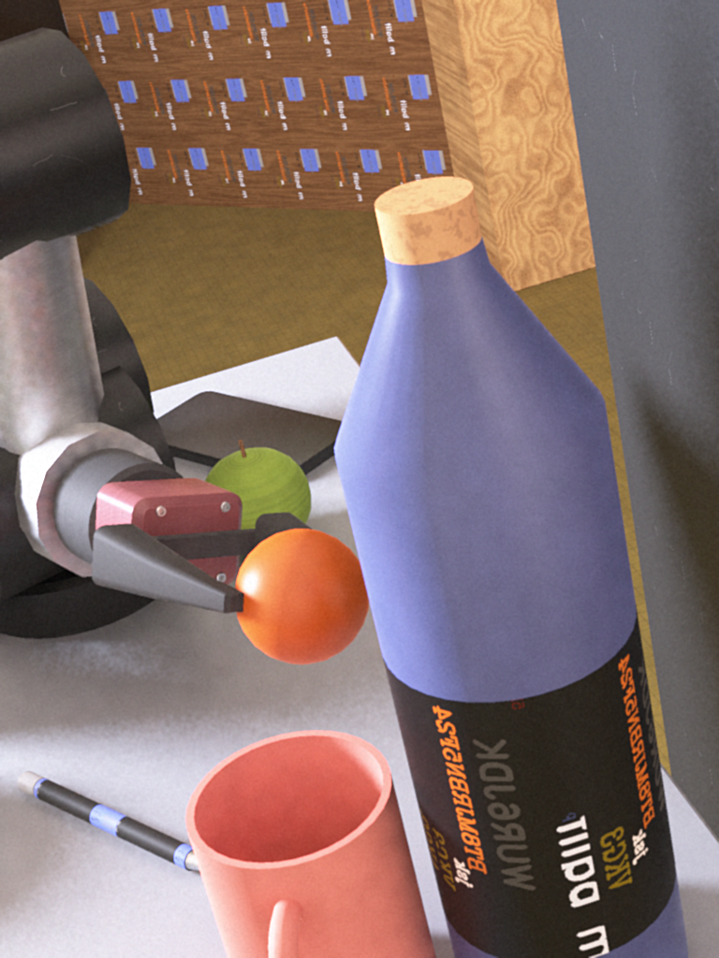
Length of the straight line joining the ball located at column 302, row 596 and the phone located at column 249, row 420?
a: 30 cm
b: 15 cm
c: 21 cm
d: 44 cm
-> d
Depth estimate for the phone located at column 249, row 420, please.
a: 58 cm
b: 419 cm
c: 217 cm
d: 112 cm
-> d
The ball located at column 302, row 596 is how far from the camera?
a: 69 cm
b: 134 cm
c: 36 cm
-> a
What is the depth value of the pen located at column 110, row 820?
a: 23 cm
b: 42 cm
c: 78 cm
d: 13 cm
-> c
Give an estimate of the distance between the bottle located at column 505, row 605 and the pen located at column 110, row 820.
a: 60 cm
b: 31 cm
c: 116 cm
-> b
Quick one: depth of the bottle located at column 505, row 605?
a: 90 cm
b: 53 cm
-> b
